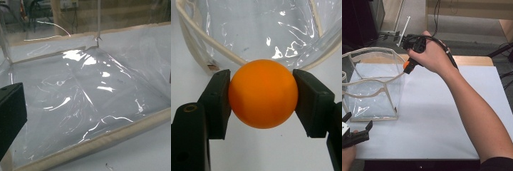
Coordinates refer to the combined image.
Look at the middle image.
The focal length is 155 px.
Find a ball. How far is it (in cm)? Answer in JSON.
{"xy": [263, 93], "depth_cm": 8.8}
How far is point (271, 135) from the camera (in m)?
0.314
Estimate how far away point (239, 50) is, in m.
0.328
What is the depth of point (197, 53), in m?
0.216
